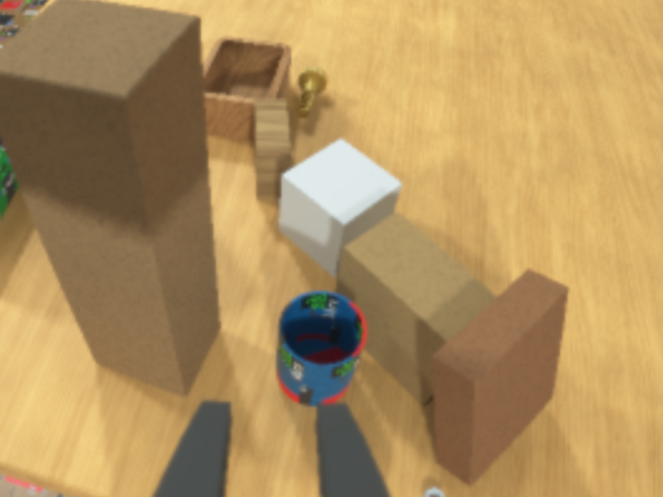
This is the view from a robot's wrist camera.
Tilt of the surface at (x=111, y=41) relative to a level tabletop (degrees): 0
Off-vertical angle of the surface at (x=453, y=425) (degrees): 0
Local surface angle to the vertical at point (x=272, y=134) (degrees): 90
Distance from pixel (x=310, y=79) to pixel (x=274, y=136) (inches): 4.2
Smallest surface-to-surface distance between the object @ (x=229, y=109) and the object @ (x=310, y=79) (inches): 0.3
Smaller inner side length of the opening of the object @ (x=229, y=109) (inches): 2.0
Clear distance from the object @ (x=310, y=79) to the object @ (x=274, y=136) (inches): 0.9
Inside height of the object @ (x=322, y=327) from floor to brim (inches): 1.8
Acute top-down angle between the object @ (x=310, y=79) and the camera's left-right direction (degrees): 80
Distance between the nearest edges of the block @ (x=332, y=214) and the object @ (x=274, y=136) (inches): 0.6
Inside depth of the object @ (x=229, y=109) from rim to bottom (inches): 1.2
